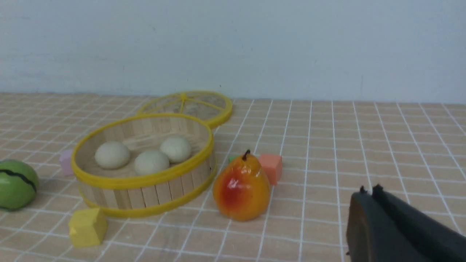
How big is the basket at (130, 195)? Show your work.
Actual size ~ 20.3 cm
Opposite edges: (78, 183), (213, 146)
Apparent size = sqrt((213 - 78)**2 + (183 - 146)**2) = 140 px
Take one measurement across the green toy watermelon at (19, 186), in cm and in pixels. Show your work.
Actual size ~ 7.1 cm
Opposite edges: (19, 161), (19, 208)
Apparent size = 208 - 161 = 47 px
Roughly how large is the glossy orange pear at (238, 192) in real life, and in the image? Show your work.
Actual size ~ 7.9 cm
Opposite edges: (217, 207), (265, 174)
Apparent size = sqrt((265 - 217)**2 + (207 - 174)**2) = 58 px
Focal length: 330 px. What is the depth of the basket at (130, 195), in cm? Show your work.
Distance from the camera = focal length * actual size / apparent size = 330 * 20.3 / 140 = 47.9 cm
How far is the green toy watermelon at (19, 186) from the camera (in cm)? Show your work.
Distance from the camera = focal length * actual size / apparent size = 330 * 7.1 / 47 = 49.9 cm
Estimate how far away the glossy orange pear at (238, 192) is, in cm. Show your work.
Distance from the camera = focal length * actual size / apparent size = 330 * 7.9 / 58 = 44.9 cm
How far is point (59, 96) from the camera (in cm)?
96.9
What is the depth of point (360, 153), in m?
0.590
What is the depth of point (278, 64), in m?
0.800
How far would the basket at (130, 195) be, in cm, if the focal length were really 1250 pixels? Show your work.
Distance from the camera = focal length * actual size / apparent size = 1250 * 20.3 / 140 = 181.2 cm
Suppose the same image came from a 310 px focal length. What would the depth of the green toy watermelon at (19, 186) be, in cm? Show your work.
Distance from the camera = focal length * actual size / apparent size = 310 * 7.1 / 47 = 46.8 cm
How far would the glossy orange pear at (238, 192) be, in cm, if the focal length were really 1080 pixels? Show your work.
Distance from the camera = focal length * actual size / apparent size = 1080 * 7.9 / 58 = 147.1 cm
